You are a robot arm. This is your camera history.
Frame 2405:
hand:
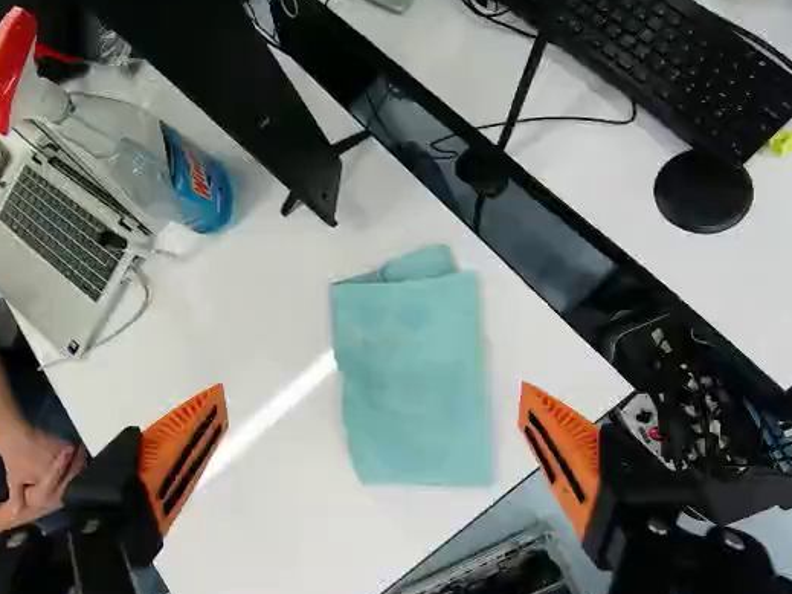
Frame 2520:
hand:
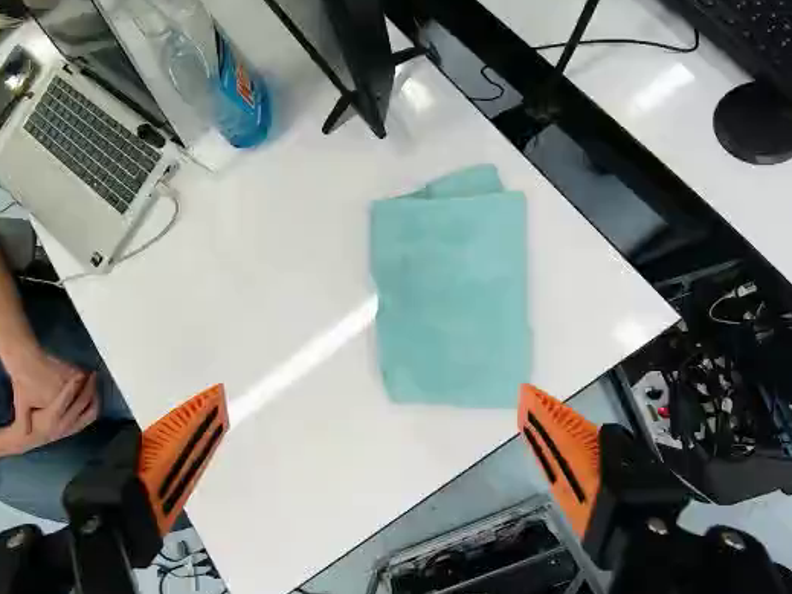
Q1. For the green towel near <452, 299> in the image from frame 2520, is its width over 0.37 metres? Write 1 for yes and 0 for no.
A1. 0

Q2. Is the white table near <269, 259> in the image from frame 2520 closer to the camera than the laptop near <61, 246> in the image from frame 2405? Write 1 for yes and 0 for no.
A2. 1

